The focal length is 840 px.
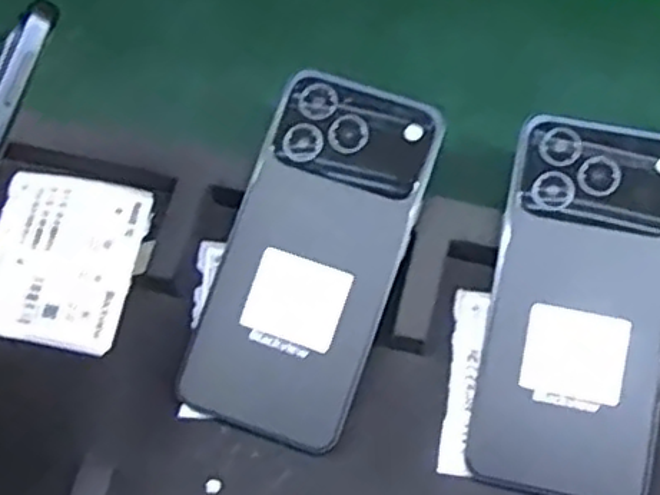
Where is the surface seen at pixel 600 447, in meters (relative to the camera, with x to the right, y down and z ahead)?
(0.114, 0.084, 0.350)

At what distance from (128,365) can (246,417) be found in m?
0.062

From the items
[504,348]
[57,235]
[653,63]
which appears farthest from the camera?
[653,63]

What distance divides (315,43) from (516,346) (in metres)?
0.197

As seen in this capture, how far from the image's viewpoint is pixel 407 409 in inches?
14.45

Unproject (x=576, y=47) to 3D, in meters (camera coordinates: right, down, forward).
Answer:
(0.131, -0.106, 0.444)

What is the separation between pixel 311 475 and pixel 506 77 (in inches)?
8.95

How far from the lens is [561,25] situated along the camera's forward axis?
0.447 meters

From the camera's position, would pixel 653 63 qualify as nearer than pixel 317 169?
No

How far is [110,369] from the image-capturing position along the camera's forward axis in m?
0.383

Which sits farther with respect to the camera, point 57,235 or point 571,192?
point 57,235

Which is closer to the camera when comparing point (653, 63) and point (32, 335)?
point (32, 335)

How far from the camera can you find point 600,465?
1.145ft

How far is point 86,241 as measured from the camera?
0.400m

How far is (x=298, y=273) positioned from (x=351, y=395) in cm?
5.8

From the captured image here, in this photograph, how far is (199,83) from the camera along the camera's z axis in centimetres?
43.9

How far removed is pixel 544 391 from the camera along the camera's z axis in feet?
1.165

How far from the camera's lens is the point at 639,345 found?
1.162ft

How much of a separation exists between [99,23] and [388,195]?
0.187m

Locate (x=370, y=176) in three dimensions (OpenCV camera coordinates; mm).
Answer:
(18, -32, 376)

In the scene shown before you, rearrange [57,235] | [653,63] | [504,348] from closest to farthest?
[504,348], [57,235], [653,63]

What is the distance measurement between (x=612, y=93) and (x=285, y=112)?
0.178 m

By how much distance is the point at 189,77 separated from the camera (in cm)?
44.0
